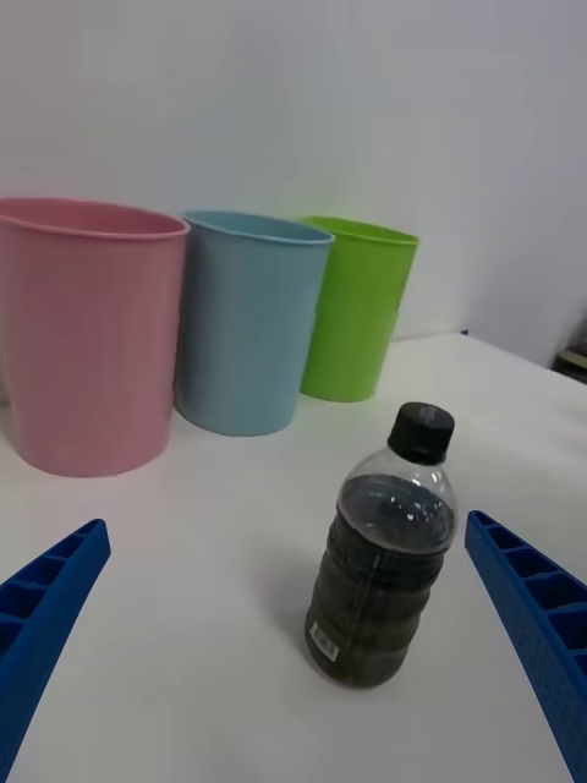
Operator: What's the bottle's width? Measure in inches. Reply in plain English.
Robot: Side to side, the width of the bottle is about 2.6 inches.
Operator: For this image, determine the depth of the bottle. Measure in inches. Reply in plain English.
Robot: The bottle lies at roughly 10.0 inches from the camera.
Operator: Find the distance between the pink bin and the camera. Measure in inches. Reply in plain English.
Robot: The estimated depth of the pink bin from the camera is 15.2 inches.
